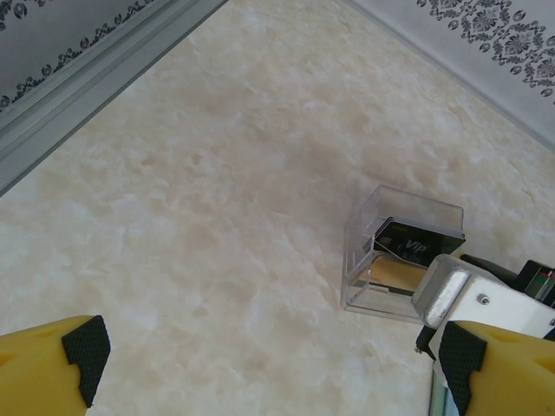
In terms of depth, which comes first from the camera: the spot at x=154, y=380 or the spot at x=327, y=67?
the spot at x=154, y=380
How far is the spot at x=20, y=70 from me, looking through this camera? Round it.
35 cm
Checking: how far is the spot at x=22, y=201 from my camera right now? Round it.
30 cm
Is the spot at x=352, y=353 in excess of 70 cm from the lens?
no
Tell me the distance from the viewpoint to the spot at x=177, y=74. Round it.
39 cm
